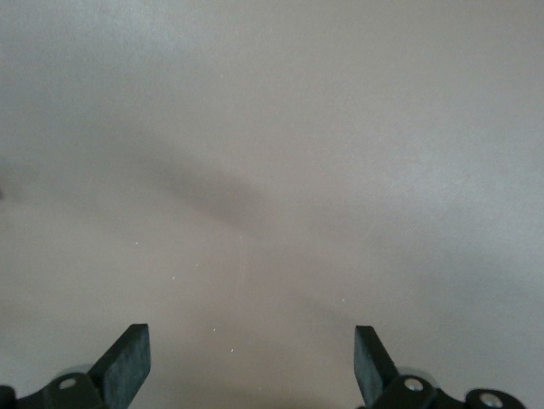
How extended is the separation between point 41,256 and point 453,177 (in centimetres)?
34.7

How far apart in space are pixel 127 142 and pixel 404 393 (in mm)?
253

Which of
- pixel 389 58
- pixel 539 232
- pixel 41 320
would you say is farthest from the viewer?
pixel 41 320

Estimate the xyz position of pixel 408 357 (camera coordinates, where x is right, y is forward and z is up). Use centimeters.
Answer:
(12.3, 31.0, -13.8)

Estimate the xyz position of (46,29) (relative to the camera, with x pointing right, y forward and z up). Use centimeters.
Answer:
(-16.4, 25.7, 12.7)

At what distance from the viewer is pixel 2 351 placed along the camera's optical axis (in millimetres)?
320

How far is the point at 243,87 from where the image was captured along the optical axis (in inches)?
10.35

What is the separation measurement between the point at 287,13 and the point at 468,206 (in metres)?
0.203

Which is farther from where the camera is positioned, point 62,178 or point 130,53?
point 62,178

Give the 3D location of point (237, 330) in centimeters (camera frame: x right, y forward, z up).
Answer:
(-3.1, 30.9, -11.2)

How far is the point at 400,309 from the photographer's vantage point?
0.299m

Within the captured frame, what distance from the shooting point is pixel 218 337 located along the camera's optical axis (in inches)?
12.23

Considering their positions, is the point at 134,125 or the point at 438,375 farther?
the point at 438,375

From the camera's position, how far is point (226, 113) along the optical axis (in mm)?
267

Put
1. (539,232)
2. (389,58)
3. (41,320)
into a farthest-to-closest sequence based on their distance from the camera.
(41,320) → (539,232) → (389,58)

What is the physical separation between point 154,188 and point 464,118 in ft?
0.805

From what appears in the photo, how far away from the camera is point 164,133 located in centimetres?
27.2

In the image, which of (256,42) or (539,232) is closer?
(256,42)

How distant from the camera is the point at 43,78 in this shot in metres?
0.265

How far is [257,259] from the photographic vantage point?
0.961 ft

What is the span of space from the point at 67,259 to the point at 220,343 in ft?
0.496

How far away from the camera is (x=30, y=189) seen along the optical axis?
285 millimetres
